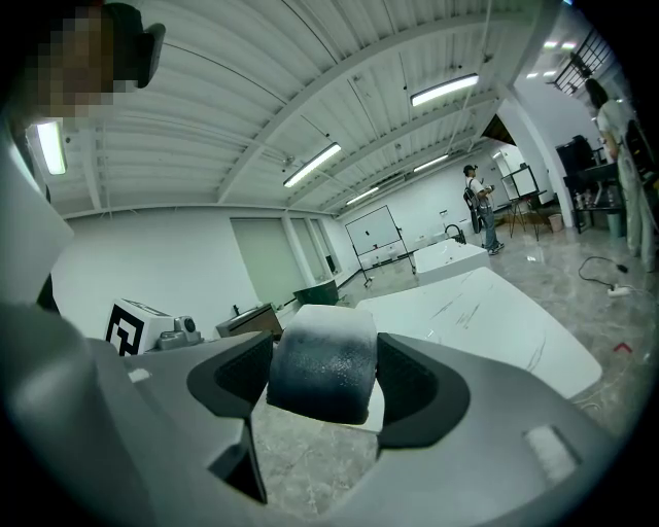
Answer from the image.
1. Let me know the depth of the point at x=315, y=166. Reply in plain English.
The photo places the point at x=315, y=166 at a depth of 2.37 m.
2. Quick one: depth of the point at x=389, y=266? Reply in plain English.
The distance between the lens and the point at x=389, y=266 is 4.64 m.
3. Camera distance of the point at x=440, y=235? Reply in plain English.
As far as I can tell, the point at x=440, y=235 is 4.37 m from the camera.
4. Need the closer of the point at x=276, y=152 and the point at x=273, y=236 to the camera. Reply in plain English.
Looking at the point at x=276, y=152 and the point at x=273, y=236, the camera sits closer to the point at x=276, y=152.
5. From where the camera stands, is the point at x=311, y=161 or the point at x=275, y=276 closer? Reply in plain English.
Weighing the point at x=311, y=161 against the point at x=275, y=276 for camera distance, the nearer is the point at x=311, y=161.
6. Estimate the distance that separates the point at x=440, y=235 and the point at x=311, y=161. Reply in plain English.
In the real scene, the point at x=440, y=235 and the point at x=311, y=161 are separated by 4.54 m, point to point.
